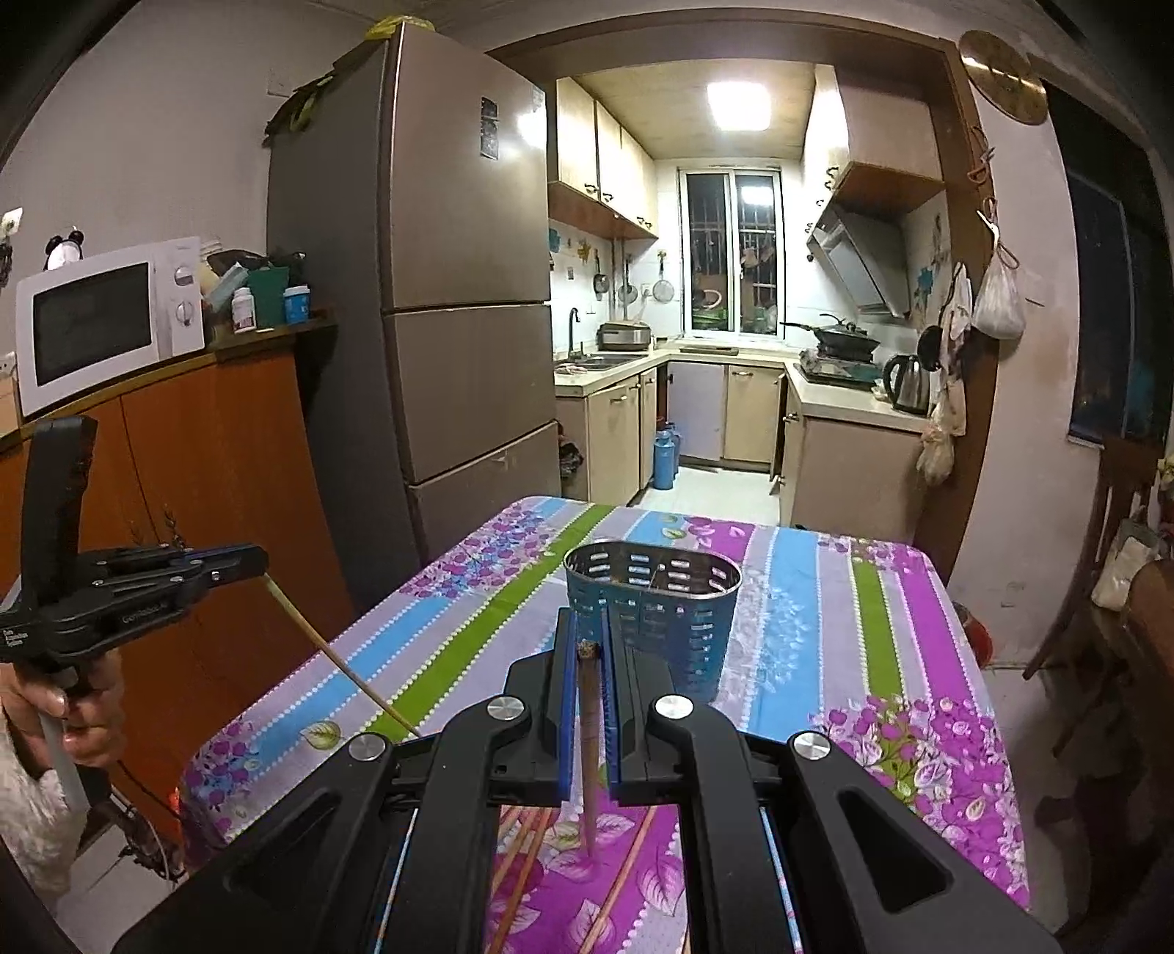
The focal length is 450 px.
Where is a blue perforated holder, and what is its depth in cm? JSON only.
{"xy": [674, 597], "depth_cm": 35.0}
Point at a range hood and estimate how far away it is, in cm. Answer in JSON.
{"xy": [862, 249], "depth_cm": 152.3}
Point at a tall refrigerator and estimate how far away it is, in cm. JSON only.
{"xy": [409, 194], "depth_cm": 68.3}
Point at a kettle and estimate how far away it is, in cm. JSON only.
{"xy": [910, 389], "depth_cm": 130.9}
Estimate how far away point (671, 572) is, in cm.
42.6
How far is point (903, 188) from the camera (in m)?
1.067
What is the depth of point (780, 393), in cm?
266.5
